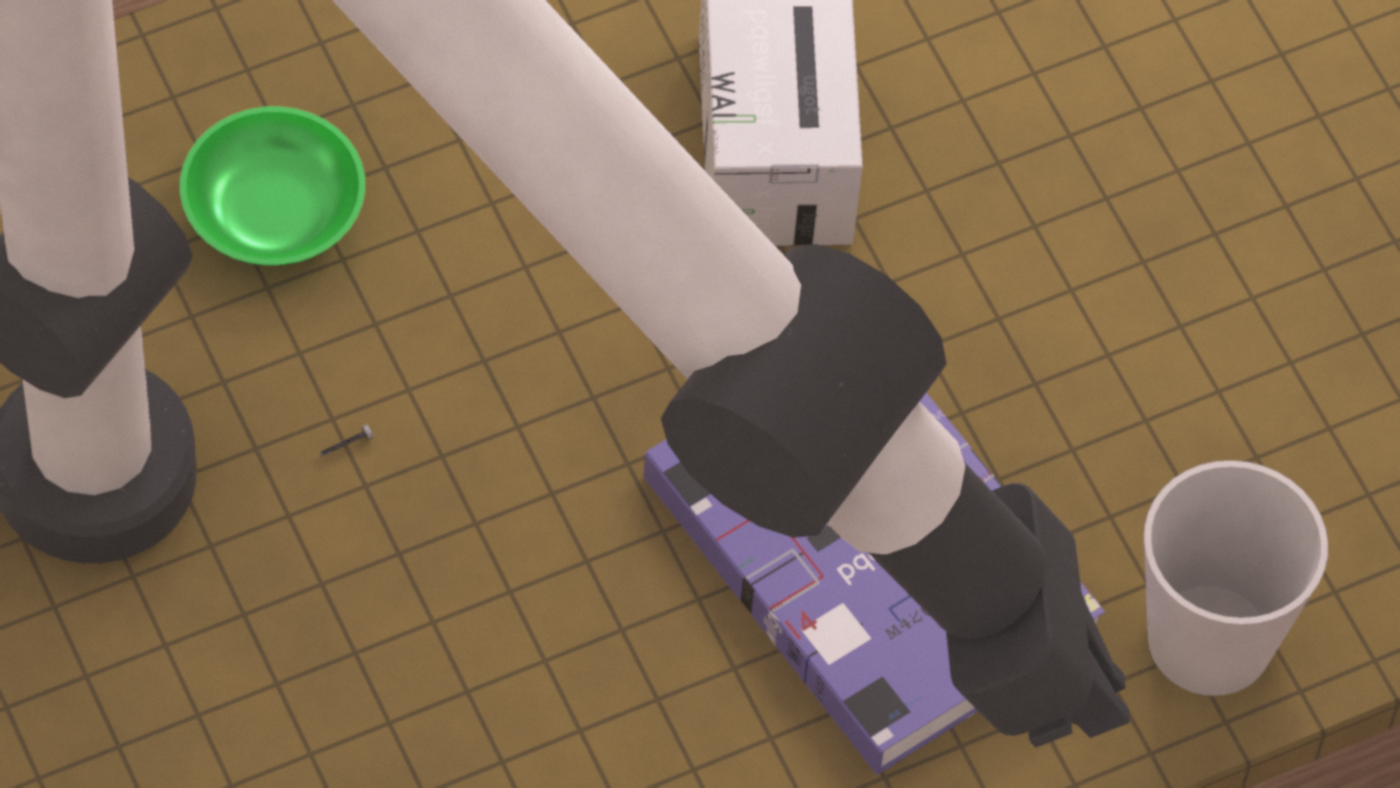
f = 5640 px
**Question:** Estimate the distance between the camera and the box at (x=783, y=115).
**Answer:** 2.68 m

**Question:** need distance the bolt at (x=343, y=443) to the bowl at (x=272, y=185)
**Answer:** 0.15 m

**Question:** Work out whether the spot at pixel (x=607, y=120) or the cup at (x=1228, y=572) is the more distant one.
**Answer:** the cup at (x=1228, y=572)

**Question:** How do the spot at pixel (x=687, y=489) and the spot at pixel (x=1066, y=608) compare, which is closer to the camera?
**Answer:** the spot at pixel (x=1066, y=608)

**Question:** What is the distance between the camera and the bolt at (x=343, y=443)?
**Answer:** 2.66 m

**Question:** What's the depth to the bowl at (x=272, y=185)?
**Answer:** 2.73 m

**Question:** what depth is the spot at pixel (x=561, y=108) at
**Answer:** 2.01 m

**Question:** Camera distance of the spot at pixel (x=723, y=63)?
**Answer:** 2.69 m

